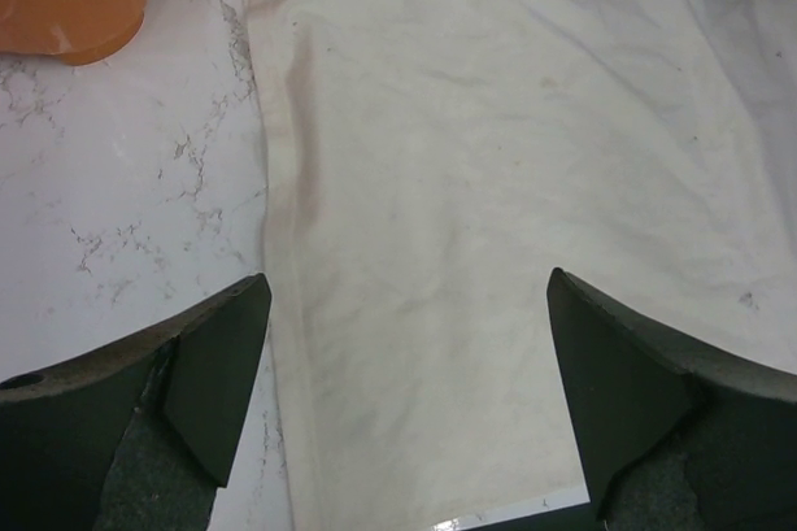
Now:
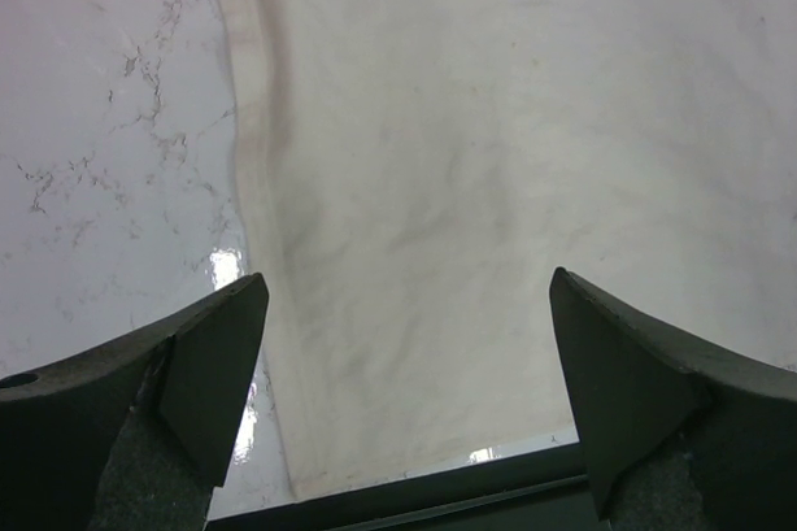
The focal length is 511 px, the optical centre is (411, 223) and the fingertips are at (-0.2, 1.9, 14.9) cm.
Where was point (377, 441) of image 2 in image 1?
[381, 500]
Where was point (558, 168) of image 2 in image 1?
[540, 250]
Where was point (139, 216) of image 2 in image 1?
[174, 278]
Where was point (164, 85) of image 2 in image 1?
[207, 167]
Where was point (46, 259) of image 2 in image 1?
[85, 314]
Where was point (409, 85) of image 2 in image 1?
[414, 177]
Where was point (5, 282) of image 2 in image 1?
[45, 334]
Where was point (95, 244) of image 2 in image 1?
[132, 302]
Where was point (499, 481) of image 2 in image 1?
out of view
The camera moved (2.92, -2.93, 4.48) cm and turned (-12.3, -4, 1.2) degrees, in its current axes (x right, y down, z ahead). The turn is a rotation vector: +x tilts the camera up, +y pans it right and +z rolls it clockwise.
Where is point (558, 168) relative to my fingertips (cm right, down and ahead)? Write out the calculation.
In image 1: (540, 250)
Lens distortion: small
Corrected for the turn = (540, 250) rotated by (12.3, 4, -1.2) degrees = (580, 136)
Shift in y = 136 - 168 = -32 px
Pixels from centre = 136 - 223 = -87 px
Depth = (focal length × move down - pixels from centre × move ahead) / shift = (511 × (-2.93) - (-87) × 4.48) / (-32) = (-1497.23 - (-389.76)) / (-32) = -1107.47 / (-32) = 34.6 cm
Right of the camera = (x - centre x) × depth / focal length = (558 - 411) × 34.6 / 511 = 10.0 cm
Down from the camera = (y - centre y) × depth / focal length = (168 - 223) × 34.6 / 511 = -3.7 cm
Offset = (right, down, depth) - fingertips = (10.0, -3.7, 34.6) - (-0.2, 1.9, 14.9) = (10.2, -5.6, 19.7) cm
Is that point where the fingertips would close? no
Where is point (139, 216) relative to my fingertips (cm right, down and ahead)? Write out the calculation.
In image 1: (174, 278)
Lens distortion: small
Corrected for the turn = (174, 278) rotated by (12.3, 4, -1.2) degrees = (216, 172)
Shift in x = 216 - 139 = 77 px
Pixels from centre = 216 - 411 = -195 px
Depth = (focal length × move right - pixels from centre × move ahead) / shift = (511 × 2.92 - (-195) × 4.48) / 77 = (1492.12 - (-873.6)) / 77 = 2365.72 / 77 = 30.7 cm
Right of the camera = (x - centre x) × depth / focal length = (139 - 411) × 30.7 / 511 = -16.3 cm
Down from the camera = (y - centre y) × depth / focal length = (216 - 223) × 30.7 / 511 = -0.4 cm
Offset = (right, down, depth) - fingertips = (-16.3, -0.4, 30.7) - (-0.2, 1.9, 14.9) = (-16.1, -2.3, 15.8) cm
Is that point where the fingertips would close? no
